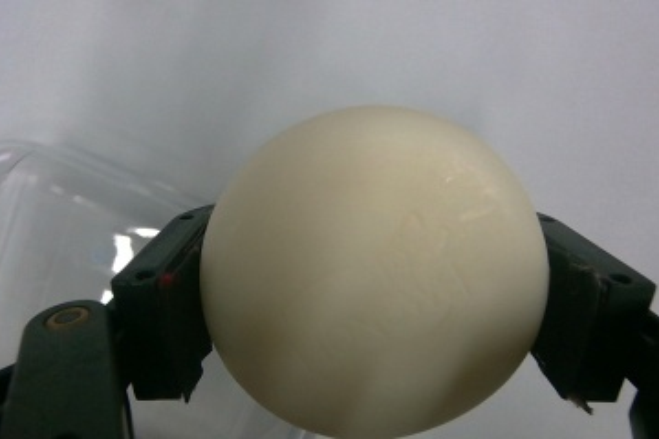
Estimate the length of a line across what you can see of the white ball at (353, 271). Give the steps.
Real size ≈ 6.4 cm
Edge pixels: (202, 271), (548, 271)
Size in the image = 548 − 202 = 346 px
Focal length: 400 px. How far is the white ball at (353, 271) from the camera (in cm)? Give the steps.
Distance = focal length × real size / size in the image = 400 × 6.4 / 346 = 7.4 cm
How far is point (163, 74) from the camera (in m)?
0.138
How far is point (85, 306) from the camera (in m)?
0.069
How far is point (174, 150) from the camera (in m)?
0.141
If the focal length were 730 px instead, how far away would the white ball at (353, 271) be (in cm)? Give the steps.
Distance = focal length × real size / size in the image = 730 × 6.4 / 346 = 13.5 cm
